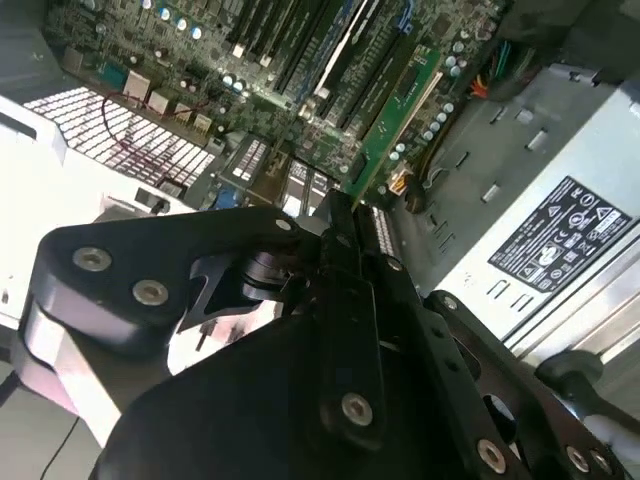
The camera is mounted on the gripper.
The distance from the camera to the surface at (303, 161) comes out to 366 millimetres.
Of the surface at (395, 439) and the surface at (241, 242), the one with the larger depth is the surface at (241, 242).
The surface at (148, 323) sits 69 millimetres from the camera.
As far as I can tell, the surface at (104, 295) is 69 millimetres from the camera.
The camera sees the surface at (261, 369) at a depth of 73 millimetres.
